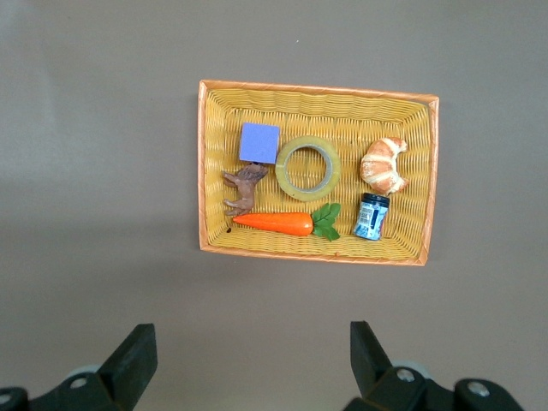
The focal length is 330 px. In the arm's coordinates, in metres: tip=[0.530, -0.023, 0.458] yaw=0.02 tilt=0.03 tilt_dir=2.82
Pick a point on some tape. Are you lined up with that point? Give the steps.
Tape: at (322, 145)
Spot straight below the gripper: (274, 213)
Offset right in the picture ~ 0.083 m
Offset up in the picture ~ 0.118 m
Picture right, in the arm's axes = (cos(yaw), sin(yaw)) = (cos(0.02), sin(0.02)) = (1.000, 0.020)
Picture up, in the arm's axes = (-sin(yaw), cos(yaw)) = (-0.020, 1.000)
Move = offset right * picture right + offset up * picture up = 0.083 * (1.000, 0.020) + 0.118 * (-0.020, 1.000) = (0.081, 0.120) m
New position = tip + move = (0.530, -0.023) + (0.081, 0.120) = (0.611, 0.097) m
Length of the move = sqrt(0.081**2 + 0.120**2) = 0.145 m
Lined up (within 0.02 m)? 0.145 >= 0.02, so no
